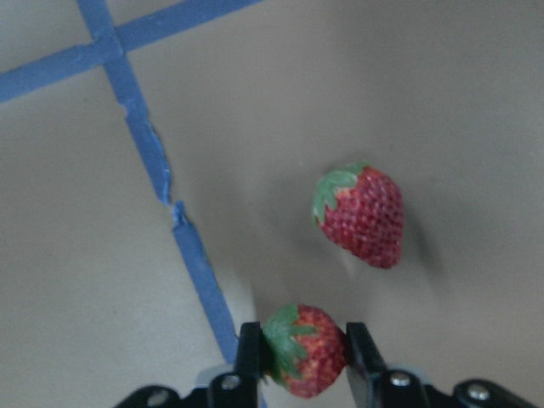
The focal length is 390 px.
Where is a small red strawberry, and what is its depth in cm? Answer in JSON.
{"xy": [358, 210], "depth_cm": 13.3}
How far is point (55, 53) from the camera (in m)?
0.147
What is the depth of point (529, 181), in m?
0.163
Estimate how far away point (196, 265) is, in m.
0.162
